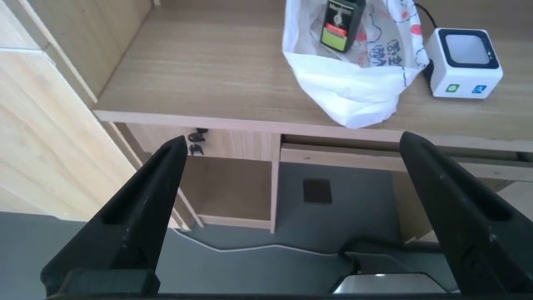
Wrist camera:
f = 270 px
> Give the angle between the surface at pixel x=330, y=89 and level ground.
65 deg.
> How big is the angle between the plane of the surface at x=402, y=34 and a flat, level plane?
89 deg.
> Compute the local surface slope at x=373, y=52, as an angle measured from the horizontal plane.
20 deg.
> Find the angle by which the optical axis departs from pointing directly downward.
35 deg.
